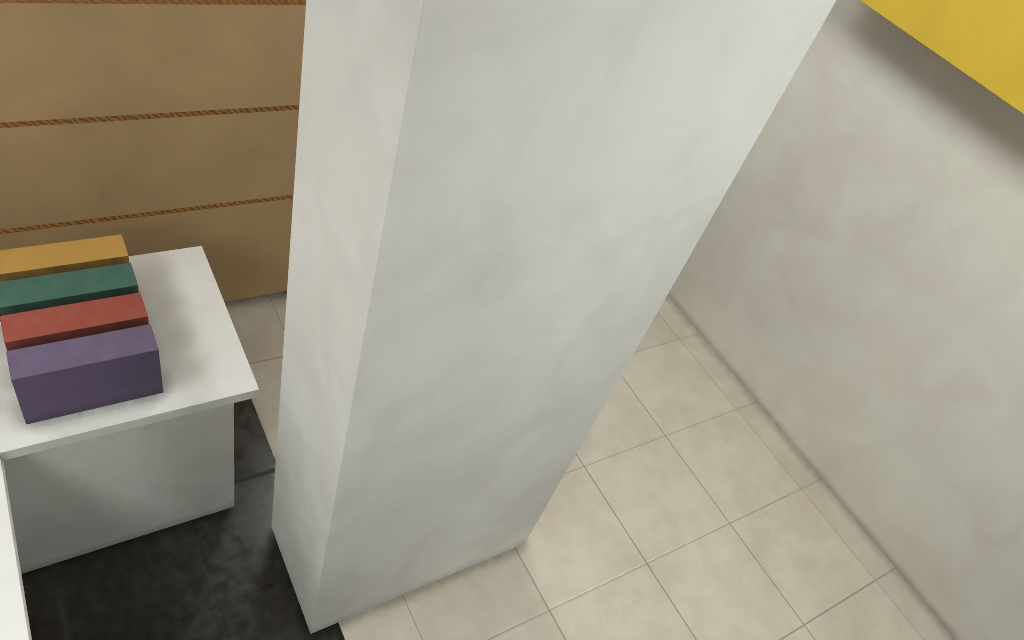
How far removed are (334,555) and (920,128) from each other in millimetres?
2697

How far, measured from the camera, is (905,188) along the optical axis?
10.103 ft

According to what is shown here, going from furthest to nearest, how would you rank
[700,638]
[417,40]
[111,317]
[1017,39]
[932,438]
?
[932,438] > [700,638] > [1017,39] > [111,317] > [417,40]

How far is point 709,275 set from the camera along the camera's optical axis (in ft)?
13.44

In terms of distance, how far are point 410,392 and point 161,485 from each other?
128.3 centimetres

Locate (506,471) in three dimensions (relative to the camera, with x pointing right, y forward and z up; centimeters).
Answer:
(-1.8, 242.3, -48.8)

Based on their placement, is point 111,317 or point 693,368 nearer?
point 111,317

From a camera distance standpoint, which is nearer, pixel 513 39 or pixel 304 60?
pixel 513 39

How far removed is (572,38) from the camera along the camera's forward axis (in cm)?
121.9

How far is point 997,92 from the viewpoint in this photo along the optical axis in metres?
2.56

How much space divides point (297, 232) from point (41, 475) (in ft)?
3.91

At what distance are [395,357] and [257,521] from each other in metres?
1.57

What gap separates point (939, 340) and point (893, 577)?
115.0cm

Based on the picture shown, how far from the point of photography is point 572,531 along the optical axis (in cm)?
317.5

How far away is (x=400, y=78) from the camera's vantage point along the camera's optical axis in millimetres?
1147

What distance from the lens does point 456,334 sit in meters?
1.69

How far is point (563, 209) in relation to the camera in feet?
5.07

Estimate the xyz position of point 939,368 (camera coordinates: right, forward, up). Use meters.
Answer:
(1.767, 3.112, -0.200)

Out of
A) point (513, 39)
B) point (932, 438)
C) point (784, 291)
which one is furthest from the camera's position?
point (784, 291)

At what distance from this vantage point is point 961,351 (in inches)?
118.92

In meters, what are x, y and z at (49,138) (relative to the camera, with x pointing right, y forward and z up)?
(-1.554, 2.530, 0.610)

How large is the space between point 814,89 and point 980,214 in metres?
0.90
